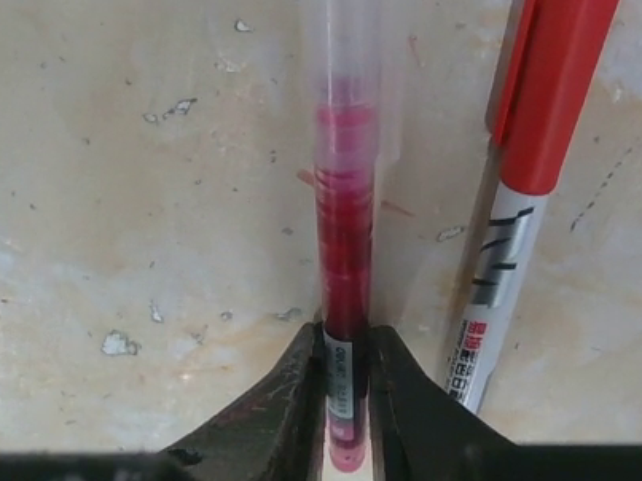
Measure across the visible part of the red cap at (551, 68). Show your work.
Actual size ≈ 1.4 cm
Opposite edges: (512, 55), (590, 82)
Size in the image = √((590 − 512)² + (82 − 55)²) = 83 px
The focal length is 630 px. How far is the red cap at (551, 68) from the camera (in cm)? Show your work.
Depth = focal length × actual size / size in the image = 630 × 1.4 / 83 = 10.6 cm
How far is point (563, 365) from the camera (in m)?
0.156
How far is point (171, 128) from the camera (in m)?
0.122
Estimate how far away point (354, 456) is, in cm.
15.6
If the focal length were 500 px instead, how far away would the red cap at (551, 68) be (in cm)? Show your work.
Depth = focal length × actual size / size in the image = 500 × 1.4 / 83 = 8.4 cm
